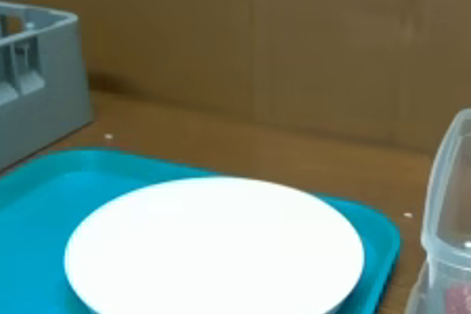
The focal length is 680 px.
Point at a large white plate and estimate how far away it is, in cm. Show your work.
Location: (216, 258)
Edges: (65, 267), (361, 267)
Size in pixels = 361 - 65 = 296 px
Physical size ≈ 17.8 cm
Distance = focal length * physical size / size in pixels = 680 * 17.8 / 296 = 40.9 cm
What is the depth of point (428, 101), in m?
0.62
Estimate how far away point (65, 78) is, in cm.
63.0
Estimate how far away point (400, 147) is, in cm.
64.6
